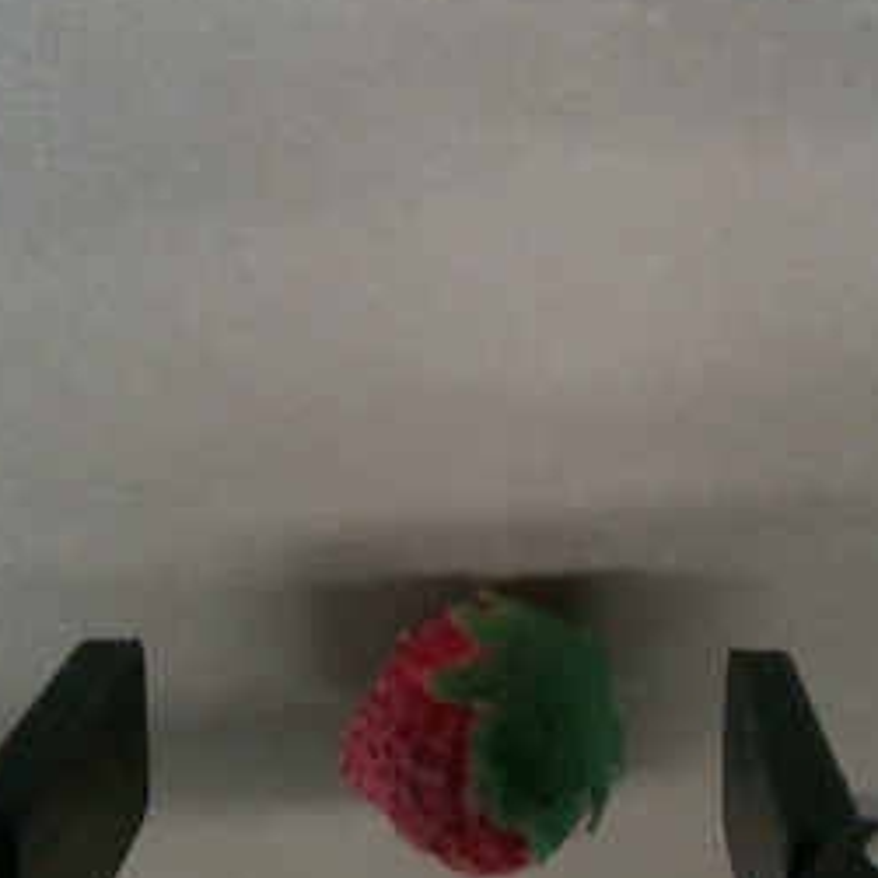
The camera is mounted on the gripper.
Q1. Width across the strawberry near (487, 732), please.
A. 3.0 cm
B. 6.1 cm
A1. A

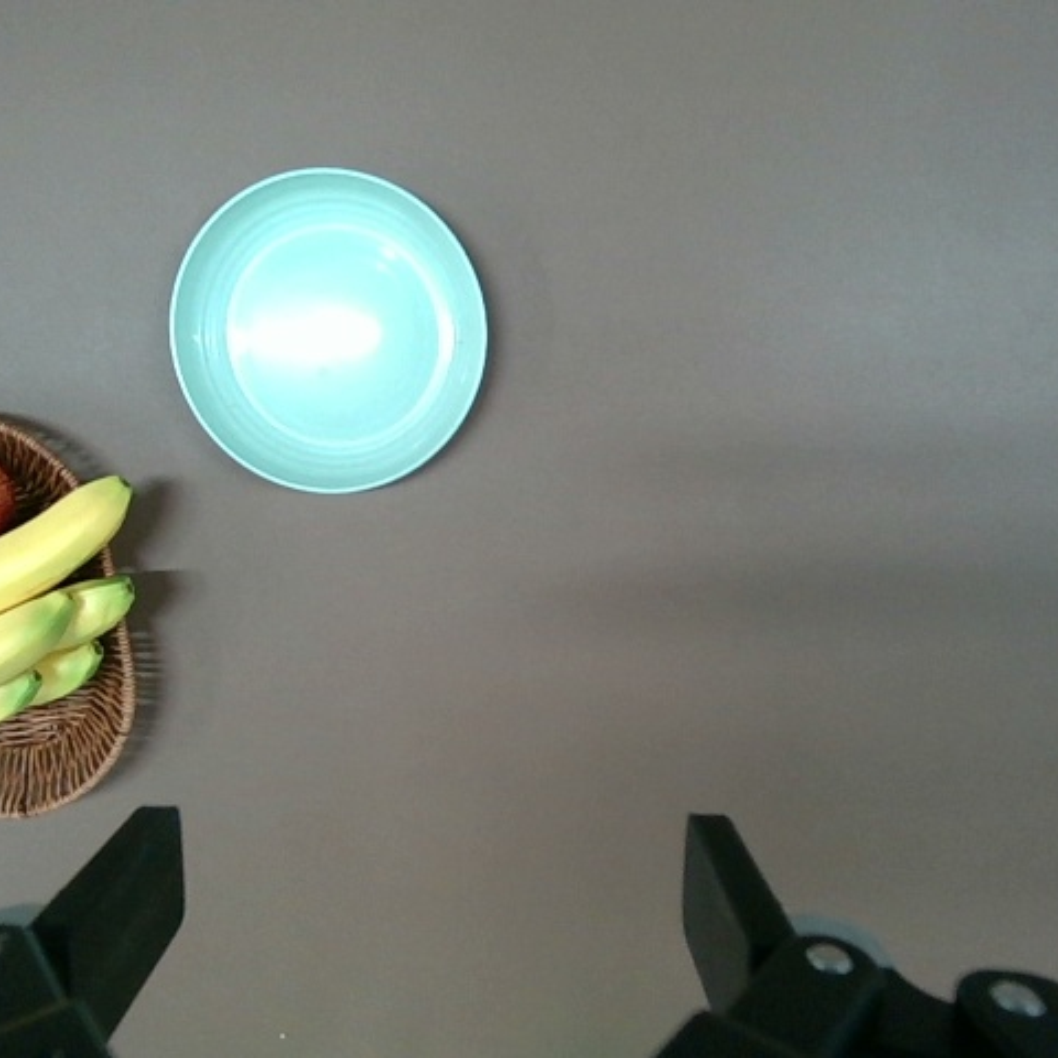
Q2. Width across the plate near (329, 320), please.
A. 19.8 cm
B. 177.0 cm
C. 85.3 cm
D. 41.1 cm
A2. A

